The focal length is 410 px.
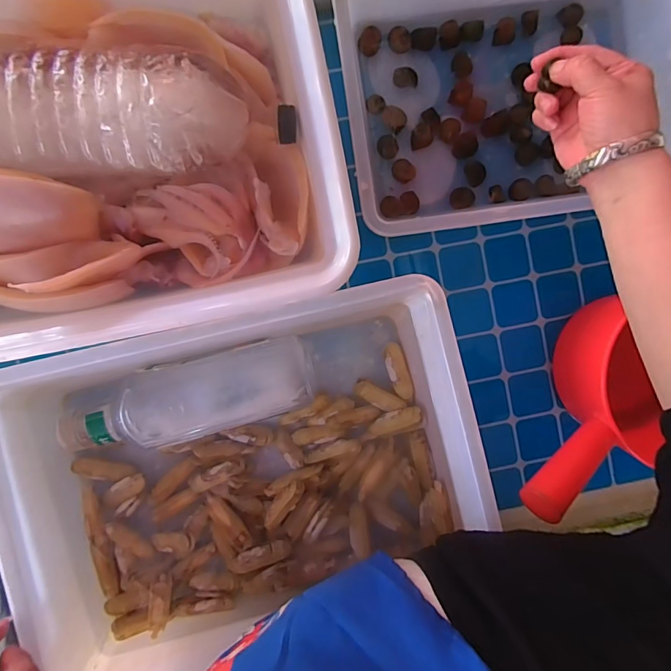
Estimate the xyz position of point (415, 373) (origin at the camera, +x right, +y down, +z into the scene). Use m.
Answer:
(0.085, 0.040, 0.444)

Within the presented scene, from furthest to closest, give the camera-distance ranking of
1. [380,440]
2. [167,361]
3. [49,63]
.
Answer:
1. [380,440]
2. [167,361]
3. [49,63]

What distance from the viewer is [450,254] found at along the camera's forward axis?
0.48m

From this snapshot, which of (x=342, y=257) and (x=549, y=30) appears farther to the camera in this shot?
(x=549, y=30)

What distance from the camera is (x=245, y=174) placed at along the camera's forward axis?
1.158 ft

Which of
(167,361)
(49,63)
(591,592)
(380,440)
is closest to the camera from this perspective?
(591,592)

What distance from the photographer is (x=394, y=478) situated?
0.44 m

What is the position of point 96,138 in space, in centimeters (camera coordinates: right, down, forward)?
(-17.7, -14.6, 30.1)

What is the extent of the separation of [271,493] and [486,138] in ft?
1.46

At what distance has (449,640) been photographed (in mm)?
219

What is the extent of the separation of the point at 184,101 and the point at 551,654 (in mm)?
388

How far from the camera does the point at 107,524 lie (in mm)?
417

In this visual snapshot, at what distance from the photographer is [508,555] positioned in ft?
0.89

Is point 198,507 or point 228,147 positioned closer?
point 228,147

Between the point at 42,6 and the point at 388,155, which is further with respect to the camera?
the point at 388,155

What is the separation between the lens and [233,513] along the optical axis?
43.5 cm

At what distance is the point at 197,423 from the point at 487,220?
1.118ft

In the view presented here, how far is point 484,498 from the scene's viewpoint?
15.15 inches

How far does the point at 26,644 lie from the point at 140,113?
0.44 m

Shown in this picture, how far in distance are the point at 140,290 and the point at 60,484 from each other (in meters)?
0.22

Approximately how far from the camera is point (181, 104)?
0.948 feet

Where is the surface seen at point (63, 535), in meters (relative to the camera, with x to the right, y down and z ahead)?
(-0.266, 0.195, 0.405)

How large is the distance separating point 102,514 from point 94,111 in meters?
0.37
